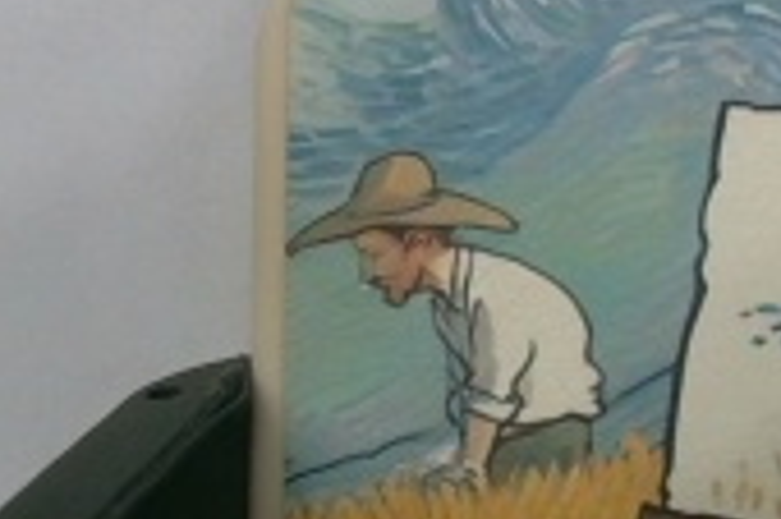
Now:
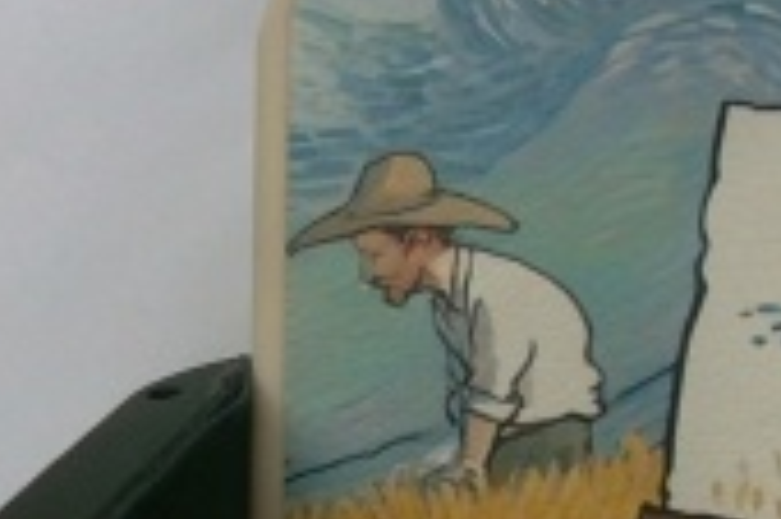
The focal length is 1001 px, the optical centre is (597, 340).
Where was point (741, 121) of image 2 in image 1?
moved
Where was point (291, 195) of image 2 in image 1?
moved
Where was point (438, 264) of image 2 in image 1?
moved
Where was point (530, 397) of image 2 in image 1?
moved
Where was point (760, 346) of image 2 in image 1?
moved
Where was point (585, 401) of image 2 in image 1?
moved
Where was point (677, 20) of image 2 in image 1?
moved
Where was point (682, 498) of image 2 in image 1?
moved
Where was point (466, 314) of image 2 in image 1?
moved
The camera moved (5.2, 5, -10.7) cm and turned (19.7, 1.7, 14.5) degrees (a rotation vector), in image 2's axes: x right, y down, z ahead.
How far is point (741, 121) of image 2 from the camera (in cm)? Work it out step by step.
Same point in image 1: it moved, so can't triangulate
Depth ≈ 8.5 cm
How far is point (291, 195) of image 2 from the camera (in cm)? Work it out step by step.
Same point in image 1: it moved, so can't triangulate
Depth ≈ 8.6 cm
